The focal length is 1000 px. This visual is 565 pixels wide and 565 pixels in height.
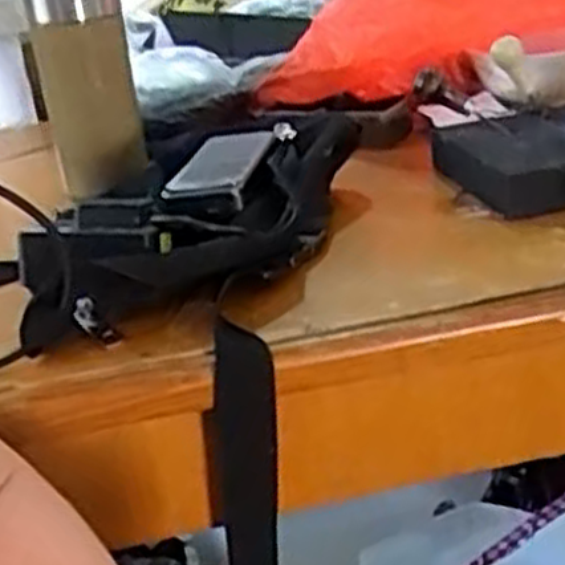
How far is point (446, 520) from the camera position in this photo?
44.09 inches

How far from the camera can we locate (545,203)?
64.5 centimetres

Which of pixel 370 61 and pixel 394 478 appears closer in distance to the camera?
pixel 394 478

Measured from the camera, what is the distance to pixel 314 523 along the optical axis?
125.7 centimetres

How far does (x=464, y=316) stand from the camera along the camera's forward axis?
1.761 feet

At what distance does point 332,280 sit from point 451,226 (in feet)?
0.358

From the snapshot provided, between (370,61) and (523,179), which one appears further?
(370,61)

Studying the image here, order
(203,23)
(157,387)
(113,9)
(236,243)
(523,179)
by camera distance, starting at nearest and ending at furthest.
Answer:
(157,387) → (236,243) → (523,179) → (113,9) → (203,23)

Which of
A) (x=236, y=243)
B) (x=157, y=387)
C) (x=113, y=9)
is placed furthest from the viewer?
(x=113, y=9)

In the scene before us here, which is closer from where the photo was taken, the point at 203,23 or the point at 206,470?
the point at 206,470

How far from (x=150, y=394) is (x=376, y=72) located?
44.0 centimetres

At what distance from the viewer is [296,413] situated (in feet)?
1.822

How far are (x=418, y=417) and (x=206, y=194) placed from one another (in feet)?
0.623

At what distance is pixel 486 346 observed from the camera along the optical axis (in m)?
0.540

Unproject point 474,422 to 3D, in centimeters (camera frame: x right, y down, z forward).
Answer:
(11.3, 8.2, 57.9)

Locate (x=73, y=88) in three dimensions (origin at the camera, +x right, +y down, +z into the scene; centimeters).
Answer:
(-16.1, -15.1, 80.2)

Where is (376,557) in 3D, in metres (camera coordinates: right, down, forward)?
(0.109, 0.322, 1.160)

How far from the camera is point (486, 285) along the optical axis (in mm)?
556

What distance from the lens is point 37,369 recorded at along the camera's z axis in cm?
53.8

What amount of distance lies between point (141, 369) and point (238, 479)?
0.280 feet

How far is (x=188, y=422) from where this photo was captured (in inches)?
21.48

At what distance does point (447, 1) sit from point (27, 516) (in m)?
0.620
